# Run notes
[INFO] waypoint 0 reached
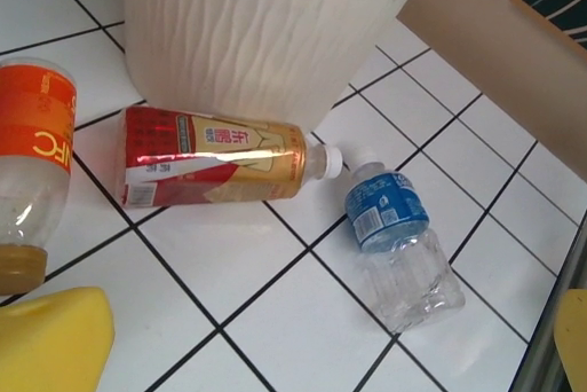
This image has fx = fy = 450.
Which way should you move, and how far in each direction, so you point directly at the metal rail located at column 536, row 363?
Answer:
0.183 meters right, 0.278 meters down
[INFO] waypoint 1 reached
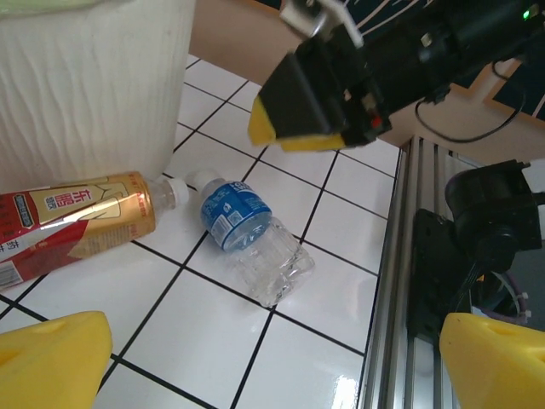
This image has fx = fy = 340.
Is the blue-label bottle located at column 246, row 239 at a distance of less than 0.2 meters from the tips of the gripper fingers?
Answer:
no
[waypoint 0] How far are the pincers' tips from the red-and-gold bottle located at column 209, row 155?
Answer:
0.251 meters
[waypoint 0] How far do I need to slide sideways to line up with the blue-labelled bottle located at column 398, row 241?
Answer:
0.057 meters right
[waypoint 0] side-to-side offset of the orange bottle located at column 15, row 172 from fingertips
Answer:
0.197 meters left
